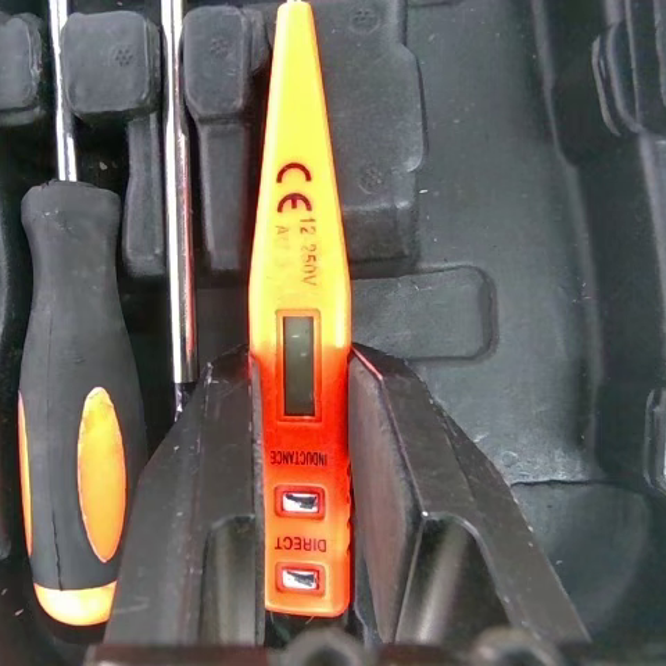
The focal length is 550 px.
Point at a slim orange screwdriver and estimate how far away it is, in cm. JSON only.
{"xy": [297, 347], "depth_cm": 9.2}
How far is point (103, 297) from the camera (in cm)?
10.1
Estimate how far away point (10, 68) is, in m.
0.102
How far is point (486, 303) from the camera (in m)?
0.109
